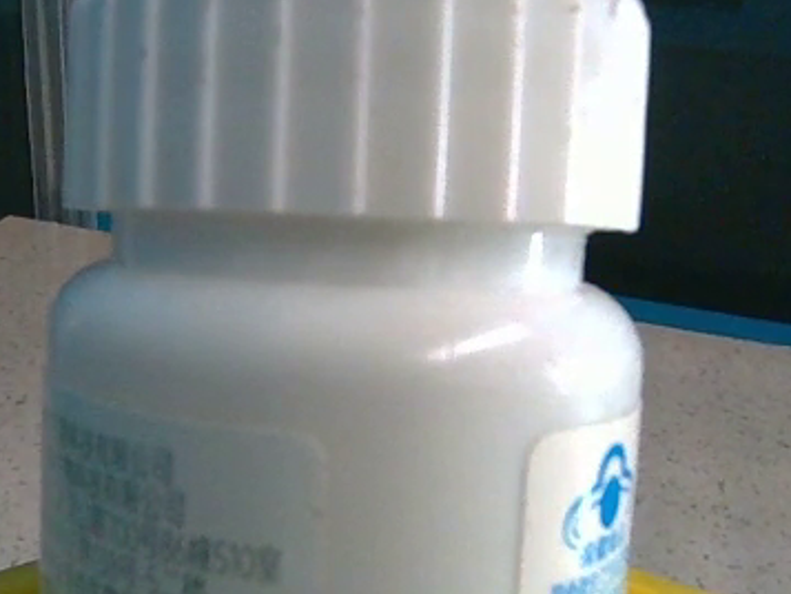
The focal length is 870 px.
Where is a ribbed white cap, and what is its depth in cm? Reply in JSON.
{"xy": [399, 74], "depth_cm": 4.5}
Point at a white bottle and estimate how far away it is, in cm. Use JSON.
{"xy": [340, 437], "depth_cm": 4.5}
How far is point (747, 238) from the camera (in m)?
0.576
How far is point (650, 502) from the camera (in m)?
0.377
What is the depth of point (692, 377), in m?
0.489
